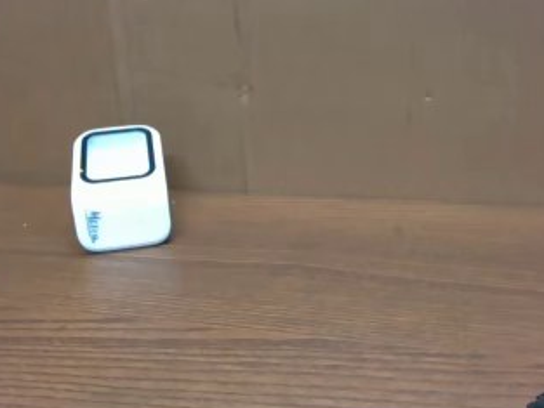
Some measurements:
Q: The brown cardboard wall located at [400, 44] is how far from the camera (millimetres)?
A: The depth of the brown cardboard wall located at [400, 44] is 560mm.
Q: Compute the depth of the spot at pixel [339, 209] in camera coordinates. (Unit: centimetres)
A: In camera coordinates, the spot at pixel [339, 209] has a depth of 60.9cm.
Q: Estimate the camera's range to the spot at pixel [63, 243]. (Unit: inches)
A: In this image, the depth of the spot at pixel [63, 243] is roughly 21.9in.
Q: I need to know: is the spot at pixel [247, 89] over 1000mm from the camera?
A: No
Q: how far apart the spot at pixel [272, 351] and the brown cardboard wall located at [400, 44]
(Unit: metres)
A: The real-world distance between the spot at pixel [272, 351] and the brown cardboard wall located at [400, 44] is approximately 0.332m.
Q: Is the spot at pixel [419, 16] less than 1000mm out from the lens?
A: Yes
